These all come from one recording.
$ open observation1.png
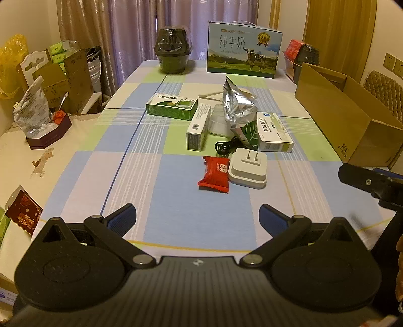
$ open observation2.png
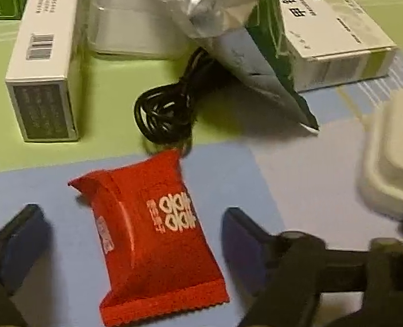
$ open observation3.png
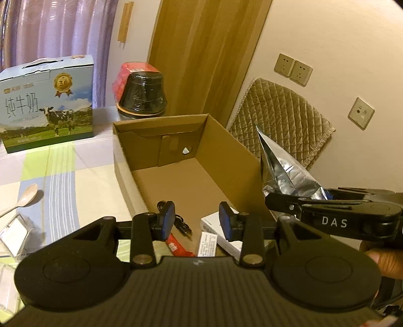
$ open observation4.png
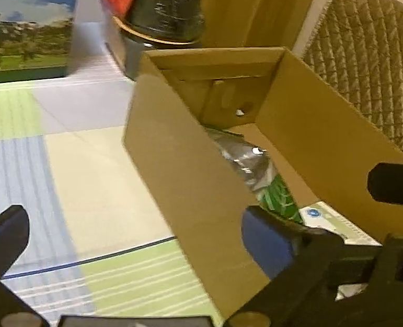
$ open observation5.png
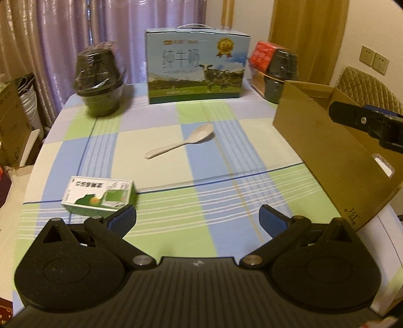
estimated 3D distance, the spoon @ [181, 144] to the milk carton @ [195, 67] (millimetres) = 219
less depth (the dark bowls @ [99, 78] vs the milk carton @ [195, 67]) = dark bowls
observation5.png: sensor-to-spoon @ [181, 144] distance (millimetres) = 378
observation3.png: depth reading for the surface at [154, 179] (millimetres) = 399
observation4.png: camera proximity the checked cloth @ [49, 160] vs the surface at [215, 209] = surface at [215, 209]
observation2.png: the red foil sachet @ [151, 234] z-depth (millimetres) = 147
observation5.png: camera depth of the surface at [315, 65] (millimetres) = 713
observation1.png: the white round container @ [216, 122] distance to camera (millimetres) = 387
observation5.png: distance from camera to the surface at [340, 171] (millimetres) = 267
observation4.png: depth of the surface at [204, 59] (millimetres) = 423
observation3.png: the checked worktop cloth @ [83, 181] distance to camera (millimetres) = 338
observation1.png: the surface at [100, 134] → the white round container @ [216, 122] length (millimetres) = 257
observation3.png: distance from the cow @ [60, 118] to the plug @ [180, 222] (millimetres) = 366
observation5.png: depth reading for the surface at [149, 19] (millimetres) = 1000
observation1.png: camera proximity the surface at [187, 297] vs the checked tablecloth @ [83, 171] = surface at [187, 297]
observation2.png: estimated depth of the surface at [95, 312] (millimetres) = 146
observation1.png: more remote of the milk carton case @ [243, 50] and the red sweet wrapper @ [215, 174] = milk carton case
